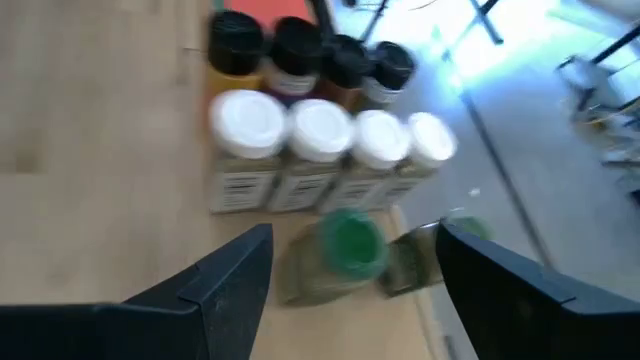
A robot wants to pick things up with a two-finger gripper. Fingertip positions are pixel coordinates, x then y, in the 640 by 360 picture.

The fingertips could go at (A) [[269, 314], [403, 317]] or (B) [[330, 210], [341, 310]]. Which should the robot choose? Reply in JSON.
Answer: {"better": "B", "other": "misses"}

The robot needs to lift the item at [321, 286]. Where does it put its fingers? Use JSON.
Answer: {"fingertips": [[306, 213], [368, 301]]}

